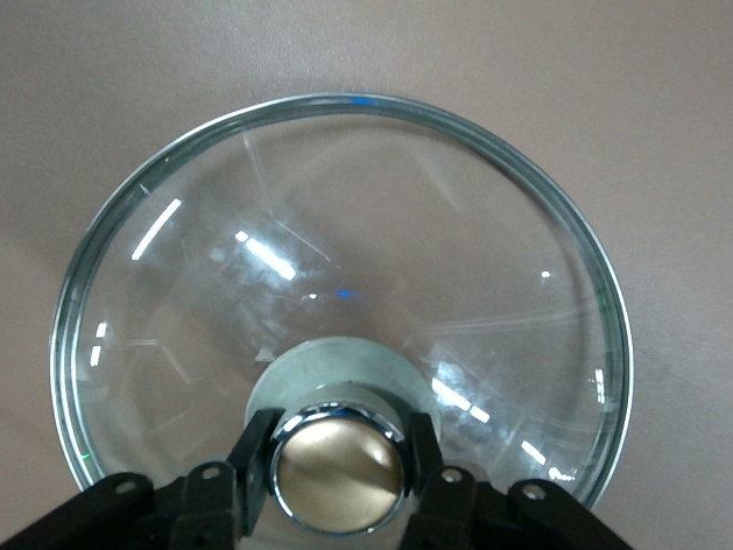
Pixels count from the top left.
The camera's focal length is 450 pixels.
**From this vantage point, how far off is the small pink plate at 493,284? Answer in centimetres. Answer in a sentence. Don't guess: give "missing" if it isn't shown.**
missing

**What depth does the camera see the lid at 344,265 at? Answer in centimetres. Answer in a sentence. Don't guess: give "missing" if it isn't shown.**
The z-distance from the camera to the lid at 344,265 is 21 centimetres.

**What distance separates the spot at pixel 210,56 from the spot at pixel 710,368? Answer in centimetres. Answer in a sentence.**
The spot at pixel 710,368 lies at a distance from the spot at pixel 210,56 of about 26 centimetres.

